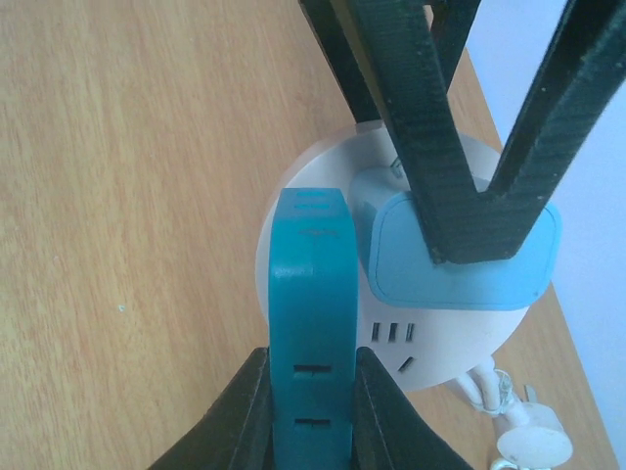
Q1. Relative to the camera, is the point at (302, 231) farther off than the point at (210, 167)? Yes or no?
A1. No.

Q2. I want to know how far the point at (508, 54) is from the camera. Round it.
A2. 51 centimeters.

Q3. Tell me the distance between the camera and the point at (255, 452). Round it.
A3. 6 centimeters.

